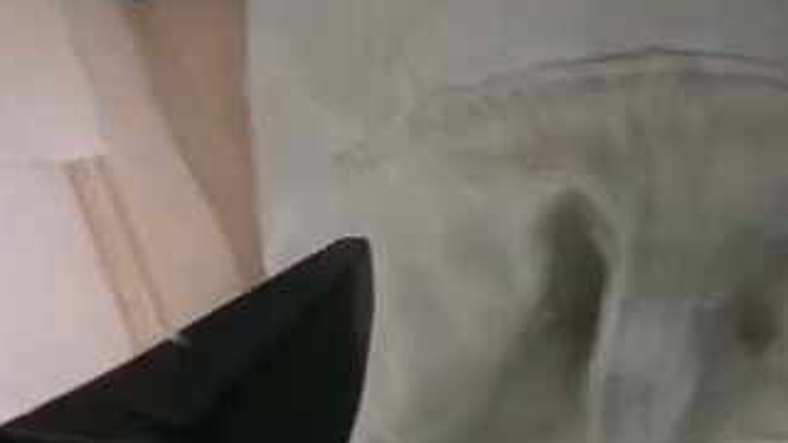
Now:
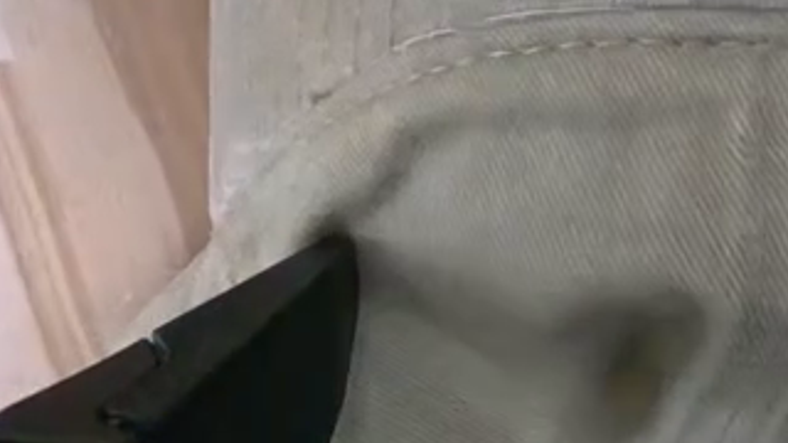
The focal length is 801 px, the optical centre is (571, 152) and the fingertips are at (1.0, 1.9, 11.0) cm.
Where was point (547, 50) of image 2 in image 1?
[492, 102]
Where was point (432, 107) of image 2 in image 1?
[419, 151]
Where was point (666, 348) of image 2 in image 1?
[597, 298]
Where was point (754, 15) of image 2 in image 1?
[621, 61]
